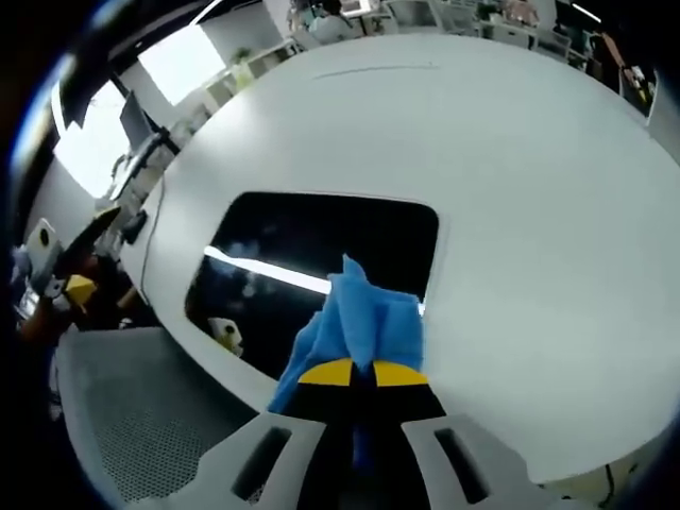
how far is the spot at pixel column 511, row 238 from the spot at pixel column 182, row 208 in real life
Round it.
About 44 cm apart.
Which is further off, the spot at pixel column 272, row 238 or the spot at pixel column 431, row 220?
It's the spot at pixel column 272, row 238.
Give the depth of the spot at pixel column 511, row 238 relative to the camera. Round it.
14 cm.
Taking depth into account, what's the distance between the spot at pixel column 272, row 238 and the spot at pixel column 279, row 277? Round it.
roughly 4 cm
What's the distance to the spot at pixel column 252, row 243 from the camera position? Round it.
That's 20 cm.
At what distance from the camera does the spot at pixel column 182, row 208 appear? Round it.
I'd say 30 cm.
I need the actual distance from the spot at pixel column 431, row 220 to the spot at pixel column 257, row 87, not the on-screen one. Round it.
Around 78 cm, point to point.
